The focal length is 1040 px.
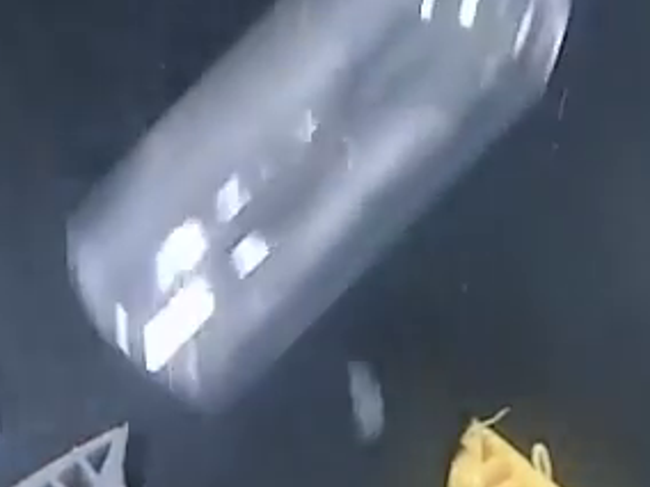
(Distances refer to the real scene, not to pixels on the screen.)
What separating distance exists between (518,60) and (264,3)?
2.06 inches

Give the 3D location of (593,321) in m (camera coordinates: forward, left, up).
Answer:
(0.216, -0.055, -0.016)

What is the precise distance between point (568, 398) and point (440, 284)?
35mm

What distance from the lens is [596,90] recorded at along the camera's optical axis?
0.21m

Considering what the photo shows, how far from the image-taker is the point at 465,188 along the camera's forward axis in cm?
21.6

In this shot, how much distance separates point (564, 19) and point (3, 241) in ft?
0.40

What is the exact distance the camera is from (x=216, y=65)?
21.6 centimetres

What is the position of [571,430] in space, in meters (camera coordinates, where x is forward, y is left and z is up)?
(0.218, -0.051, -0.039)

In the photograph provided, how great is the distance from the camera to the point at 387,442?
220 mm

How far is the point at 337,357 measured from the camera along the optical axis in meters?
0.22

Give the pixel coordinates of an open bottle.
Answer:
(321, 120)

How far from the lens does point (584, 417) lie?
0.22m

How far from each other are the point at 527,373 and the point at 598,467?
0.02m

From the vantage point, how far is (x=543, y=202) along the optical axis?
21.6cm

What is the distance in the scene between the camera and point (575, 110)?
21.4 cm
